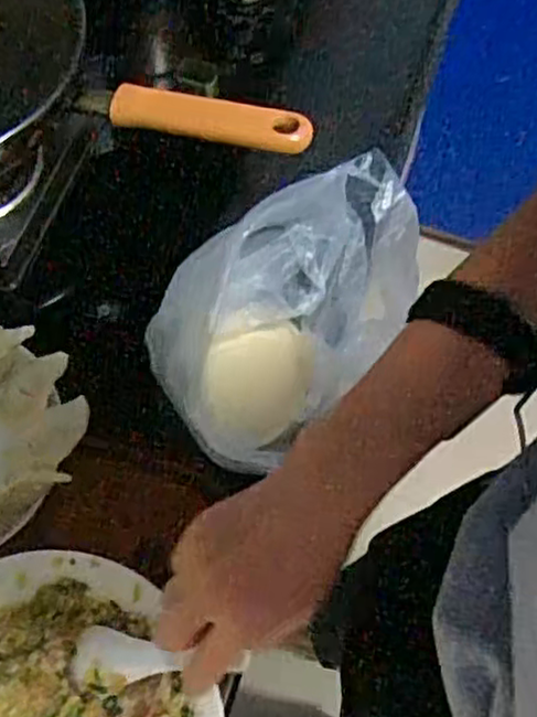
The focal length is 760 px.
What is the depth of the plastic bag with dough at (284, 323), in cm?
56.2
